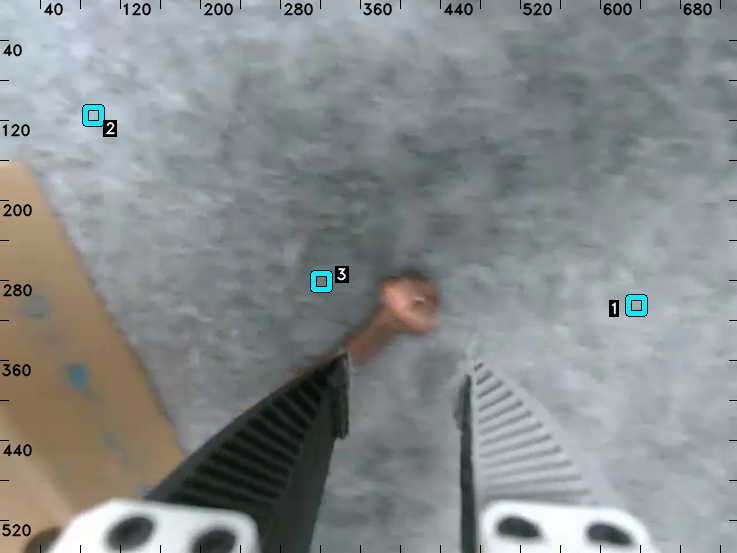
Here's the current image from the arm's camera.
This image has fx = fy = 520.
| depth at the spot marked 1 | 148 mm |
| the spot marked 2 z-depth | 157 mm |
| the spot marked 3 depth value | 165 mm |
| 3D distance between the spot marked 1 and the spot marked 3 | 93 mm |
